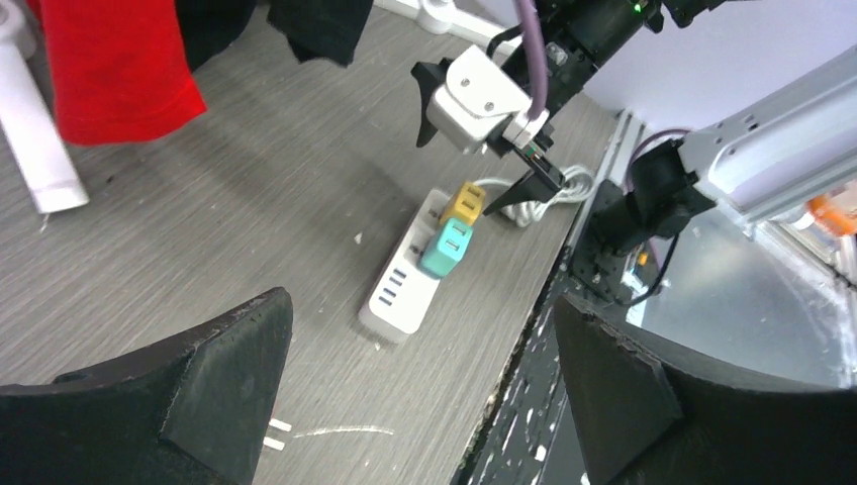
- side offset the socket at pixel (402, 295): 2 cm left
